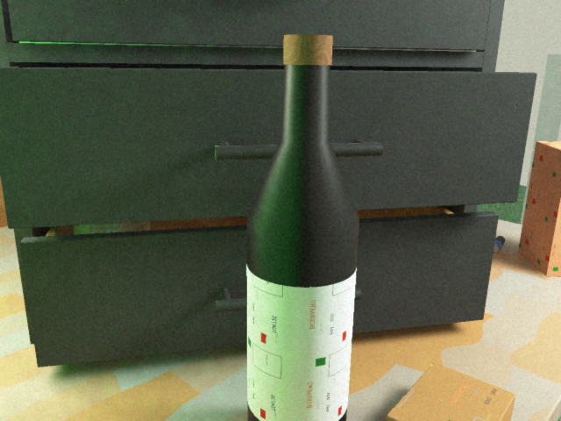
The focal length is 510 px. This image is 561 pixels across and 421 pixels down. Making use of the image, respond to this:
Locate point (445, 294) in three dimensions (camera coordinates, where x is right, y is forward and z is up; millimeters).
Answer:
(173, 531, -88)

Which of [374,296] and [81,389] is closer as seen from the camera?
[81,389]

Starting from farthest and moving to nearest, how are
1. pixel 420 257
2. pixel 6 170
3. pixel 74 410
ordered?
pixel 420 257 > pixel 74 410 > pixel 6 170

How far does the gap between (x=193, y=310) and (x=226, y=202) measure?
0.116 m

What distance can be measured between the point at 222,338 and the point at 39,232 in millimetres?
217

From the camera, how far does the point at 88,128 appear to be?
38.5 centimetres

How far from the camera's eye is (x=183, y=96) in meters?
0.394

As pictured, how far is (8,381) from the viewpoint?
46.4 cm

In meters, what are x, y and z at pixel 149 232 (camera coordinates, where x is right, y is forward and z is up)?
(-0.115, 0.447, -0.020)

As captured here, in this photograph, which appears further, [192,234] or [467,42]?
[467,42]

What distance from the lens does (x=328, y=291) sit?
0.324 m

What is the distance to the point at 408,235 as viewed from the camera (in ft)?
1.643

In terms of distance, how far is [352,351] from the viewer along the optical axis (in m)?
0.521

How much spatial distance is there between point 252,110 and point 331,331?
0.607ft

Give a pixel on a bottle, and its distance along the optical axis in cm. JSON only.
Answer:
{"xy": [301, 256], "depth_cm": 31.3}

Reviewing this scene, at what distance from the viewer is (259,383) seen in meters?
0.355

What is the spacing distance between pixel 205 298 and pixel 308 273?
18.4 cm

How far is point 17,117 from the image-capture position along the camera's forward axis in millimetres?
373
